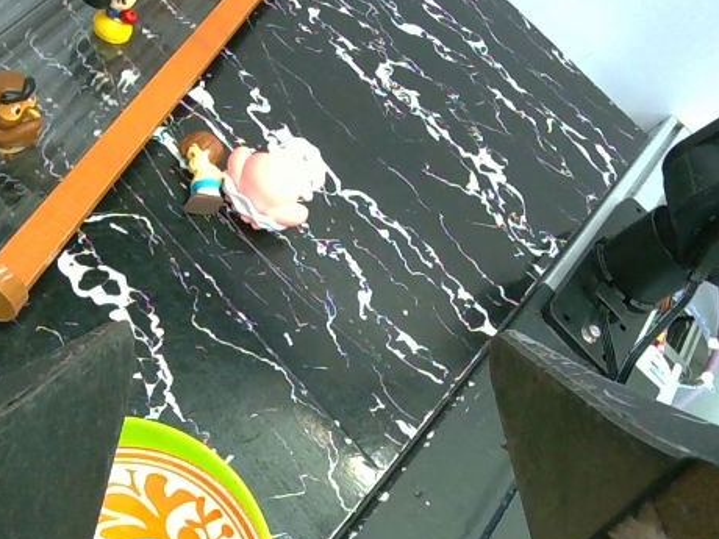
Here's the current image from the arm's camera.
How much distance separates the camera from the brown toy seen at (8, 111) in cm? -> About 27.1 centimetres.
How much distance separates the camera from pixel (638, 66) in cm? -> About 70.4 centimetres.
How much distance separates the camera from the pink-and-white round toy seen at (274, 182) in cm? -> About 35.6 centimetres.
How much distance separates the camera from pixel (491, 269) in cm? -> About 45.4 centimetres.
